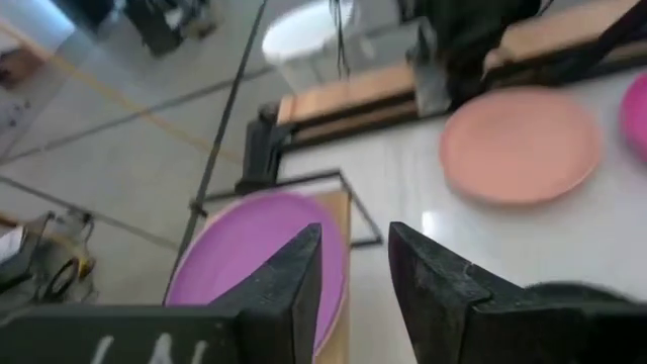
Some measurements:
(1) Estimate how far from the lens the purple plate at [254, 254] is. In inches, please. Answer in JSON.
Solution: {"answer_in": 13.4}
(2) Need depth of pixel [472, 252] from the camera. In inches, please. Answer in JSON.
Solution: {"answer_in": 16.3}
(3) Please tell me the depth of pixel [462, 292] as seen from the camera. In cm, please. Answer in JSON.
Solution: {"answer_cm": 6.1}
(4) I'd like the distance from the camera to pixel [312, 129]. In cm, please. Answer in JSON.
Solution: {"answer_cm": 64.3}
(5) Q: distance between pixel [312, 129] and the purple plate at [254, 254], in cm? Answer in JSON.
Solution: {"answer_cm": 35.6}
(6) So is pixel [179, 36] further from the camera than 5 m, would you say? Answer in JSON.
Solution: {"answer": false}
